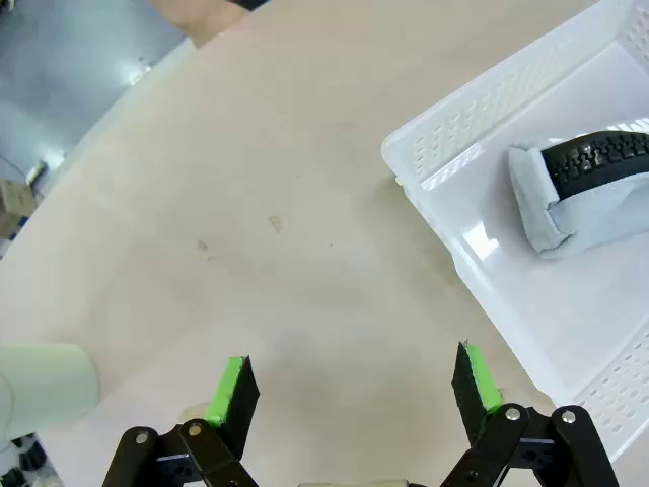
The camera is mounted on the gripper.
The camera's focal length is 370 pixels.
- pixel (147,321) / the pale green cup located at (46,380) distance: 4.0 in
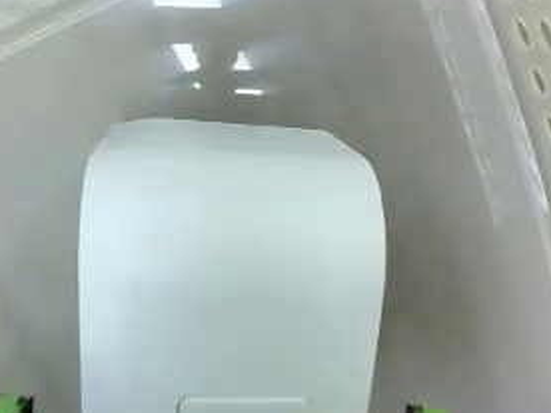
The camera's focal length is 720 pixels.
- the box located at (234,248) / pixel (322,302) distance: 0.6 in
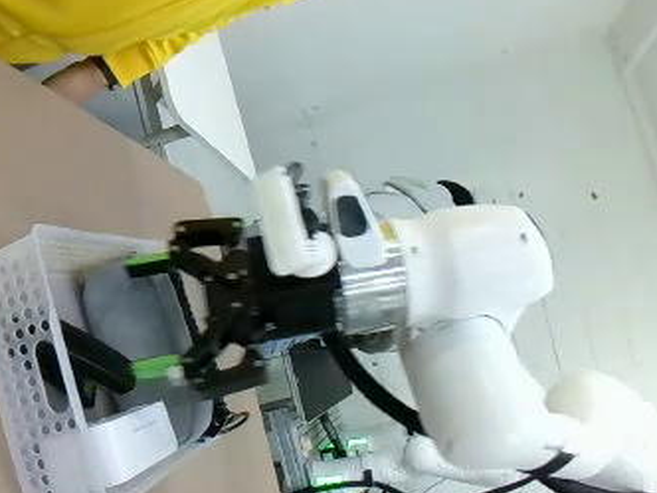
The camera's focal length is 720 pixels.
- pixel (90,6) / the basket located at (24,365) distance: 15.0 in
